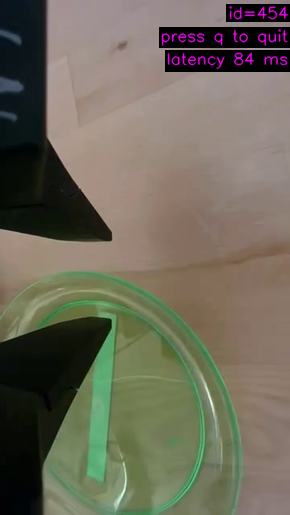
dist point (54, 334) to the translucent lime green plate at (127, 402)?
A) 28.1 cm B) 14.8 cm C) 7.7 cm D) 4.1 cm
C)
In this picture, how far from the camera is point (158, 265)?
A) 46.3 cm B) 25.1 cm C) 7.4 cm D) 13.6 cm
D)
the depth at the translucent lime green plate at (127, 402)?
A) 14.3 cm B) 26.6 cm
A)
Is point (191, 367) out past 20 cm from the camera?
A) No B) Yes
A)
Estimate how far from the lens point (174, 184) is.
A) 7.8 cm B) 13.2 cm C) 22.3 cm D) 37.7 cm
B)
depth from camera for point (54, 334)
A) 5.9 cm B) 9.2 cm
B)
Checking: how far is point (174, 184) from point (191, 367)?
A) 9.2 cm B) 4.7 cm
A)
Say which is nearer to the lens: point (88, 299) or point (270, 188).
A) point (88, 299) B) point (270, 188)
B)
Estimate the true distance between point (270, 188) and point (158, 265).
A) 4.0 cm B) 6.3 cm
B)
